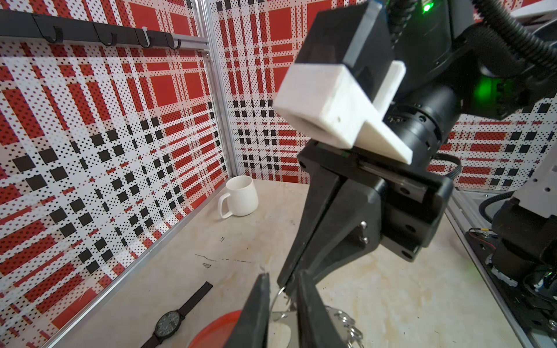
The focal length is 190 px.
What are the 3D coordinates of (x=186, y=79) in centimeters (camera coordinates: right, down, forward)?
(-29.8, -26.6, 60.4)

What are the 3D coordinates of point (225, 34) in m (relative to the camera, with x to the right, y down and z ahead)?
(-0.189, -0.421, 0.642)

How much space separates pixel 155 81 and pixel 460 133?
2.805 ft

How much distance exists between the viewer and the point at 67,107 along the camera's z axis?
0.360 meters

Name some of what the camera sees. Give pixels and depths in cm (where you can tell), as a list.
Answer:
- black wristwatch [170, 322]: 34.4 cm
- red bar [217, 328]

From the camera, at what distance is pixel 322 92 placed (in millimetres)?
73

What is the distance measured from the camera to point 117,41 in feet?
1.210

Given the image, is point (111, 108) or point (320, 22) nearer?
point (320, 22)

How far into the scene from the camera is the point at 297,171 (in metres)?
0.779

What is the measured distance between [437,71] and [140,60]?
0.589 m

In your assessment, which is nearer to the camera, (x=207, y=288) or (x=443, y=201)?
(x=443, y=201)

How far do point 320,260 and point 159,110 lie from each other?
1.911 ft

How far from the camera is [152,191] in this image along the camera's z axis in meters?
0.544

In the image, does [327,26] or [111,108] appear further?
[111,108]

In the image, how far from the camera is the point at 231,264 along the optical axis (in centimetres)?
44.4

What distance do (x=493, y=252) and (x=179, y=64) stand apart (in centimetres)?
87.8

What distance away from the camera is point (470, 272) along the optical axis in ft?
1.270

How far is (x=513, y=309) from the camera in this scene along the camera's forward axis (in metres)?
0.323
